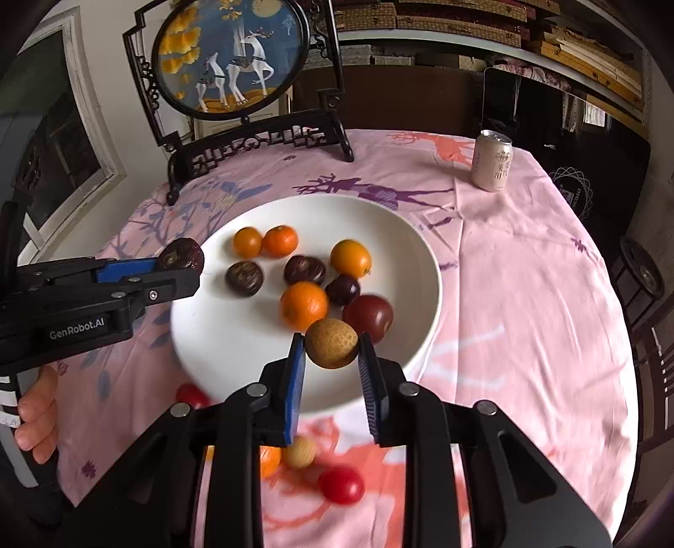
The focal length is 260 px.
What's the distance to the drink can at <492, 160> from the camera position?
0.309 m.
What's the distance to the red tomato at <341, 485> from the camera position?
0.122 m.
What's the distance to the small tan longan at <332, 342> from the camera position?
0.109 m.
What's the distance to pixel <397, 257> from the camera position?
0.254 m.
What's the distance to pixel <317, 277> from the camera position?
0.239 m.
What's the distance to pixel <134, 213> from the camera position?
0.439 m.
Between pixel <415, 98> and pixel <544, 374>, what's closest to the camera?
Pixel <544, 374>.
